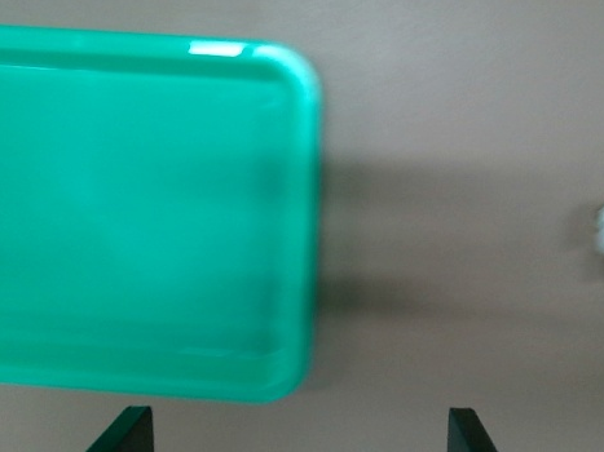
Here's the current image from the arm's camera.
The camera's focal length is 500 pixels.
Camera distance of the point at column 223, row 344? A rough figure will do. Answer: About 41 centimetres.
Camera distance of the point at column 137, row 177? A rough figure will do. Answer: About 38 centimetres.
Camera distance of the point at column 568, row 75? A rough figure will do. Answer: About 33 centimetres.
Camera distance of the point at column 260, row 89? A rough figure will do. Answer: About 36 centimetres.
